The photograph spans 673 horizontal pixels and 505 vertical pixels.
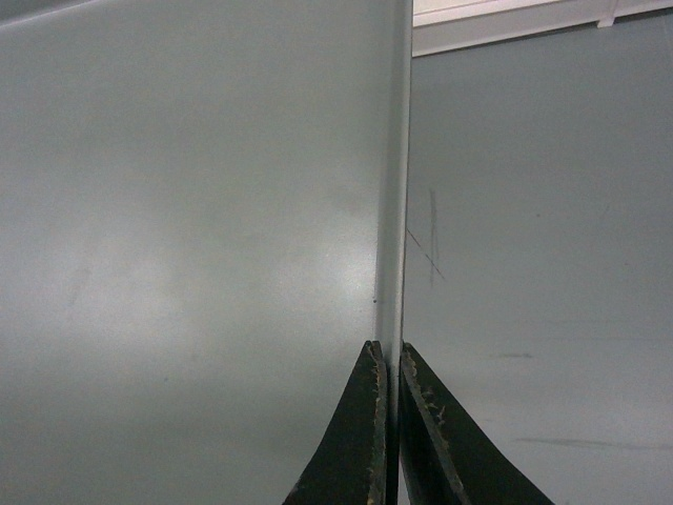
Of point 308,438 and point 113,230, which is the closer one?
point 308,438

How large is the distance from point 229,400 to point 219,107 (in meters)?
0.099

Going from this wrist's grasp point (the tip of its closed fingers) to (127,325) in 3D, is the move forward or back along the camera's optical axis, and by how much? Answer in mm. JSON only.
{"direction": "forward", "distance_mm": 27}

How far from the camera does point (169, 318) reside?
0.125 metres

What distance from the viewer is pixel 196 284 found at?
0.126 metres

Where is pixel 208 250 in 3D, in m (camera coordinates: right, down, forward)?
(-0.041, -0.003, 0.129)

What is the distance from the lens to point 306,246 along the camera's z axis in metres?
0.120

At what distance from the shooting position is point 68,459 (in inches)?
4.74

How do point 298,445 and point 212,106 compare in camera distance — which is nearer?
point 298,445

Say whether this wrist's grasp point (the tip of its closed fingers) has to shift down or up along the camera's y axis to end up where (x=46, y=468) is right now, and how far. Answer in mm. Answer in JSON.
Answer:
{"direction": "down", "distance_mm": 37}

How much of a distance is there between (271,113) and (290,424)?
0.321 feet

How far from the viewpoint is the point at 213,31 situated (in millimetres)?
162

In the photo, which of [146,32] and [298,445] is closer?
[298,445]

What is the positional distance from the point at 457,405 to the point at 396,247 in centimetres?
5.2

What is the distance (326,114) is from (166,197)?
60mm

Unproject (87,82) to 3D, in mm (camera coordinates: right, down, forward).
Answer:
(-107, -75, 174)

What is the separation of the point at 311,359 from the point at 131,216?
8.2 cm

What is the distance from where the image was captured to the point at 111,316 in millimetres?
131

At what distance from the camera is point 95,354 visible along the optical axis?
0.421ft

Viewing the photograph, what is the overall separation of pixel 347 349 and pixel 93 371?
80 millimetres

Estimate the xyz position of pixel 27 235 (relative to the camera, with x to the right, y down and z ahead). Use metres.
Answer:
(-0.118, -0.010, 0.156)

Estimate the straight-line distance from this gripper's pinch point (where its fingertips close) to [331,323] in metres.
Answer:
0.017

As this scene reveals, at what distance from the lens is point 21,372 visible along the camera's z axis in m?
0.138

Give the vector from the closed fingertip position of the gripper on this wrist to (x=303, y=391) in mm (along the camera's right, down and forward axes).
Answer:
(-19, 10, 6)

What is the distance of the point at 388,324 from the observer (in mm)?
96
